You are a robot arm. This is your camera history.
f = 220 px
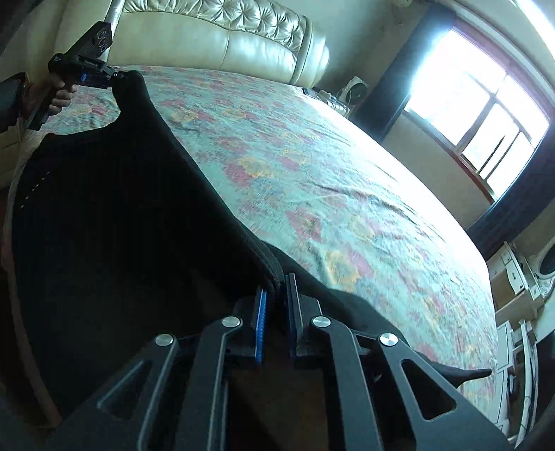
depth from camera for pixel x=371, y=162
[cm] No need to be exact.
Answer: About 87 centimeters
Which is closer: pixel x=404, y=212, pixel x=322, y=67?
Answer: Pixel x=404, y=212
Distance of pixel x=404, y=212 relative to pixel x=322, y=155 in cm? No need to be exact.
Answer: About 35 centimeters
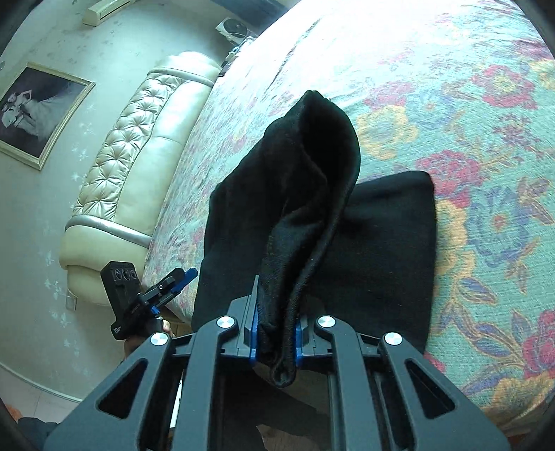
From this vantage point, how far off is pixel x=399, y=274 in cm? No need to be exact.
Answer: About 13 centimeters
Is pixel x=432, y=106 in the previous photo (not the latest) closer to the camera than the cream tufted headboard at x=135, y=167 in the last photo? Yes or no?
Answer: No
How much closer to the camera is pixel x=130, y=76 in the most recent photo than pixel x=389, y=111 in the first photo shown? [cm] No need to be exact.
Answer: 96 centimeters
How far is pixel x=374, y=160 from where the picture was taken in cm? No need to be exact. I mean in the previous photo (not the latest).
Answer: About 94 centimeters
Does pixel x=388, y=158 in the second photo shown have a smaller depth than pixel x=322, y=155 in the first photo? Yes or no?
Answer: Yes
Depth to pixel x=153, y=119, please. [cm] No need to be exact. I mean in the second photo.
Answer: About 127 centimeters
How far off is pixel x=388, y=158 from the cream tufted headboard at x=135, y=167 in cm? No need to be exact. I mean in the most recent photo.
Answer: About 146 centimeters
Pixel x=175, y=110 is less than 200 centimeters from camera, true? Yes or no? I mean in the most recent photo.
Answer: Yes
